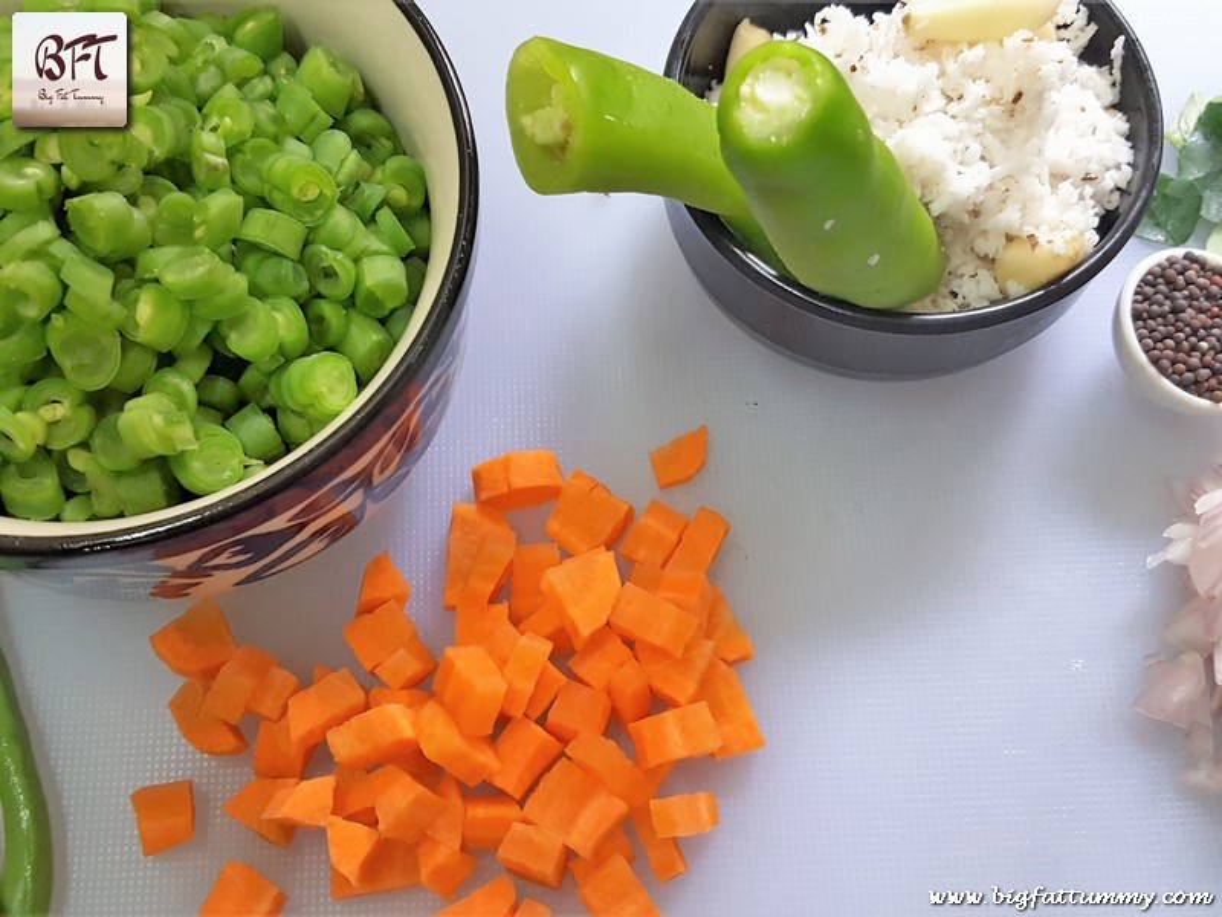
**Question:** From this vantage point, how far off is the green bean piece near x=315, y=385 in inches? No need to be exact.
**Answer:** I'd estimate 10 inches.

**Question:** Which is nearer to us in this shot, the green chili pepper near x=824, y=179 or the diced carrot near x=575, y=807?
**Answer:** The green chili pepper is closer.

**Question:** quick q: the peeled garlic clove near x=1034, y=262 farther from cam than point x=778, y=130? (yes/no)
**Answer:** Yes

**Question:** depth of point x=813, y=144
Give it in inches. No need to be exact.
**Answer:** About 9 inches.

